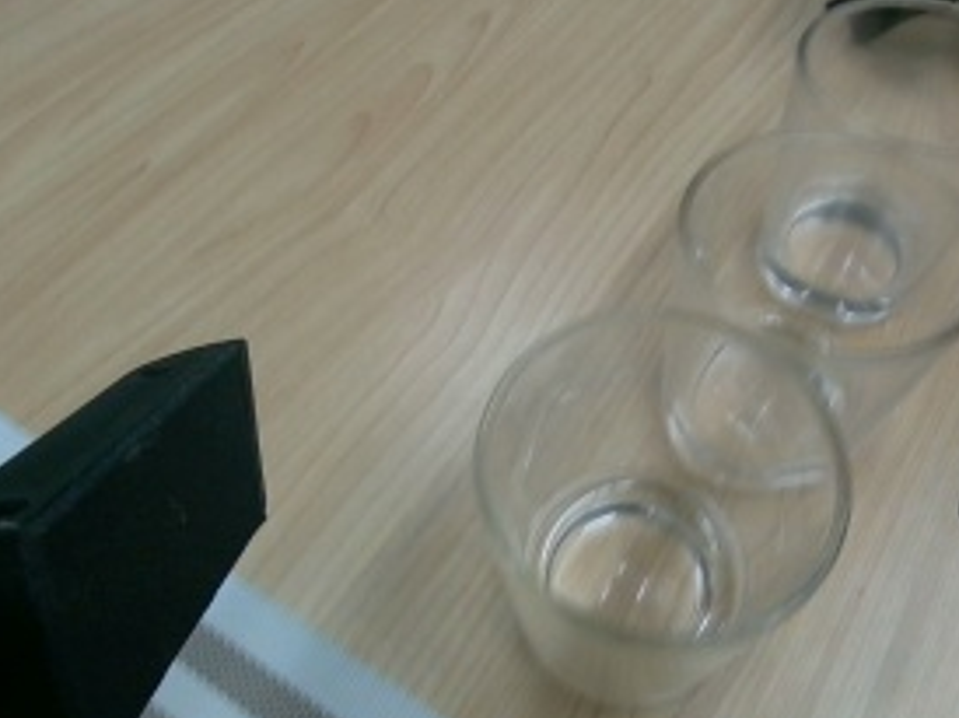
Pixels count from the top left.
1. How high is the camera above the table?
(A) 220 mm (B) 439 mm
(A)
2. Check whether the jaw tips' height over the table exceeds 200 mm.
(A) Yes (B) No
(B)
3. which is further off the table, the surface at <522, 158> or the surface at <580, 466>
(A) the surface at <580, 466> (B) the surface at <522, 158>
(A)
